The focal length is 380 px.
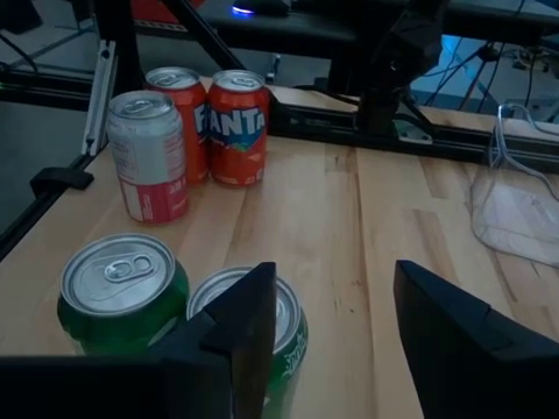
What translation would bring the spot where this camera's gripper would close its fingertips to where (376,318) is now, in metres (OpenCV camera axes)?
(0.073, 0.078, 0.225)

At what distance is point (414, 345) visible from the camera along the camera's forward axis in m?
0.087

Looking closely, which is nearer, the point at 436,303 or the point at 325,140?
the point at 436,303

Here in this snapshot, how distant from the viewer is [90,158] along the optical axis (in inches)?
19.08

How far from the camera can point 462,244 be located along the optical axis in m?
0.415

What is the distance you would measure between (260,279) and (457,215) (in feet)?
1.399

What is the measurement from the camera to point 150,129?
0.331 meters

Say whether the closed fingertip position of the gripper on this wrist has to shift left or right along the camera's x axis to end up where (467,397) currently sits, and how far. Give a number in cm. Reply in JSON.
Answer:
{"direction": "right", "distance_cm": 1.9}

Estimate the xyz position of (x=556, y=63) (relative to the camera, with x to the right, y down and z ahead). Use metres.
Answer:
(2.046, -1.082, 2.719)

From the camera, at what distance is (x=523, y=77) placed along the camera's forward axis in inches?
131.43

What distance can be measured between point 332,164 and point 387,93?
0.123 metres

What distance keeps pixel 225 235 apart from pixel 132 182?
105 mm

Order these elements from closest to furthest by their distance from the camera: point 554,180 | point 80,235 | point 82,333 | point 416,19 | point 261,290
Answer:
point 261,290
point 82,333
point 80,235
point 416,19
point 554,180

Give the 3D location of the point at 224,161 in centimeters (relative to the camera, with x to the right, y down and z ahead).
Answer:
(-6.2, -5.5, 43.3)

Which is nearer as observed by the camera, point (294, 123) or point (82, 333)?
point (82, 333)

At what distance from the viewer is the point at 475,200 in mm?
481

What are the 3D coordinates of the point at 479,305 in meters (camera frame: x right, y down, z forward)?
(0.040, 0.019, 0.074)

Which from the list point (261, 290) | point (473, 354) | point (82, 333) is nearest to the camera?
point (473, 354)

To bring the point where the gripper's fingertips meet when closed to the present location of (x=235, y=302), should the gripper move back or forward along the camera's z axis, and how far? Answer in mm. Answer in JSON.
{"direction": "back", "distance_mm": 30}

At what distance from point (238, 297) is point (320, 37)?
824mm

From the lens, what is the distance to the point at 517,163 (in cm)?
54.8

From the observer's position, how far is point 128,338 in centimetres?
18.4

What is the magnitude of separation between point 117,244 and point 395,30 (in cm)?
42.1

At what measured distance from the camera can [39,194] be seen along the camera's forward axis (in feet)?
1.417

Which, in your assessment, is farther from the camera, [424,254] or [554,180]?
[554,180]

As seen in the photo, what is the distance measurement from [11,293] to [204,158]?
0.223 meters

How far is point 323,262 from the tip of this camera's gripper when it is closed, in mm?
275
